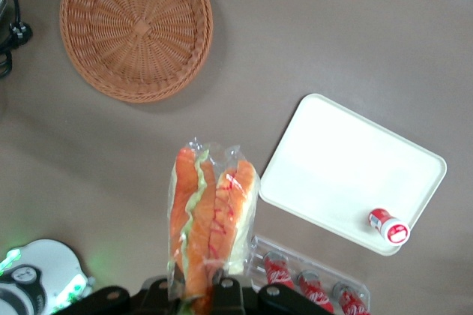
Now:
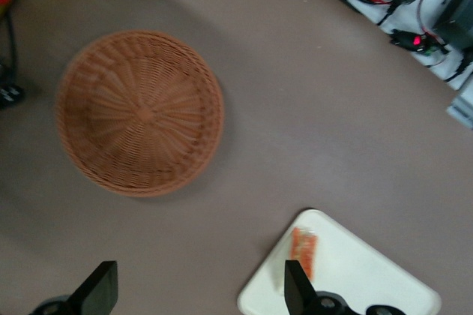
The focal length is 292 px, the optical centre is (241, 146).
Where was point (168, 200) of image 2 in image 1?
[178, 107]
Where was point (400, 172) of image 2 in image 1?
[393, 45]
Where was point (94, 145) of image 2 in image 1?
[102, 65]
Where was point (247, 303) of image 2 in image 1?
[266, 191]
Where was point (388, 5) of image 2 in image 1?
out of view
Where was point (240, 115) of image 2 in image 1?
[230, 14]
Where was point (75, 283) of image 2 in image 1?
[112, 195]
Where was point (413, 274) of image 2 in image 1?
[418, 143]
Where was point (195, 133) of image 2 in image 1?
[190, 38]
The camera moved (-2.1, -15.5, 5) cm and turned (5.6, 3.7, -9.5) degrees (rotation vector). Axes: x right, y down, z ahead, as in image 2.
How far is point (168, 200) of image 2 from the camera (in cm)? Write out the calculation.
In image 1: (178, 107)
Lens distortion: small
Corrected for the turn = (178, 107) rotated by (-5.6, -3.7, 9.5) degrees = (164, 124)
Parallax in y = 124 - 200 = -76 px
Pixels from centre = 124 - 146 = -22 px
Depth = (focal length · move down - pixels from centre · move ahead) / parallax = (292 · (-15.5) - (-22) · 5) / (-76) = (-4526 - (-110)) / (-76) = -4416 / (-76) = 58.1 cm
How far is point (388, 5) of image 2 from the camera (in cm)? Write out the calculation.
In image 1: out of view, so can't triangulate
Estimated depth ≈ 56.7 cm
